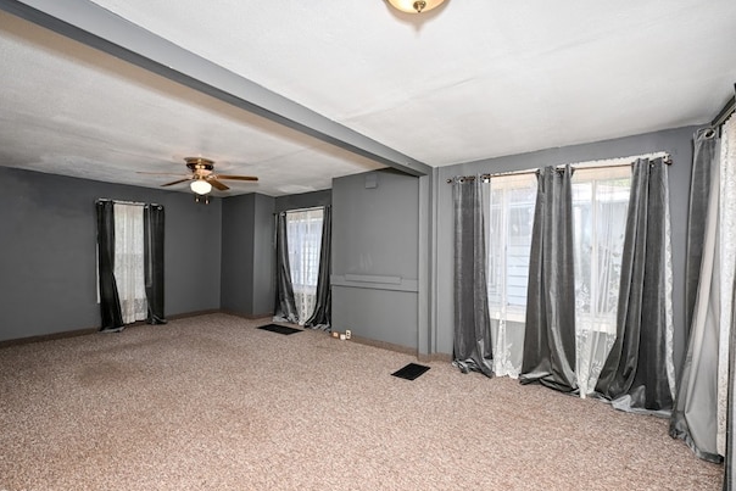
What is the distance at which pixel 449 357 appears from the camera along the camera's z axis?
3.88 meters

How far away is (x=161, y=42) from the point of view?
1606mm

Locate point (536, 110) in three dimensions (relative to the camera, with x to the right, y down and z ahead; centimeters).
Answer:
(124, -99, 244)

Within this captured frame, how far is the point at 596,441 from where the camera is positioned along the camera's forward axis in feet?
7.59

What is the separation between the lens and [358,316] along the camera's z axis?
15.4ft

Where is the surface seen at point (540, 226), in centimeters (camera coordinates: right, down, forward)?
(171, -19, 328)

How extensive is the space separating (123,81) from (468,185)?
3197 millimetres

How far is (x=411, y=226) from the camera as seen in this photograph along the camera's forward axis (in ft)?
13.8

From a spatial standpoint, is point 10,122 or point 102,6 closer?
point 102,6

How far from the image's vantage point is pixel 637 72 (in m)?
1.92

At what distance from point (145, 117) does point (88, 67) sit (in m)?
0.72

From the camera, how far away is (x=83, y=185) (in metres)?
4.98

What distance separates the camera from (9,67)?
1.94 m

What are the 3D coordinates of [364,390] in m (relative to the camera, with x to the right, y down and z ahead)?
(-0.03, 1.38, 3.10)

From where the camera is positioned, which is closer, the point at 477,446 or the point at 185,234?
the point at 477,446

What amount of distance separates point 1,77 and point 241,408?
2.78m

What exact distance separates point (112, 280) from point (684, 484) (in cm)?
674

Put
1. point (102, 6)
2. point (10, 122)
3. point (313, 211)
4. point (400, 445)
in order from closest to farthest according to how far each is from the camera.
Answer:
1. point (102, 6)
2. point (400, 445)
3. point (10, 122)
4. point (313, 211)

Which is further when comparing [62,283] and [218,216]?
[218,216]

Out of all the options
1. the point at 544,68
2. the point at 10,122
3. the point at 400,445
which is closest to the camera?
the point at 544,68

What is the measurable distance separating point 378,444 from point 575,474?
1.21 m

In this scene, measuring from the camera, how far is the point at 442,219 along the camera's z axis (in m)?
3.99

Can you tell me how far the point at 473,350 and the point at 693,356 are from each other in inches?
70.9
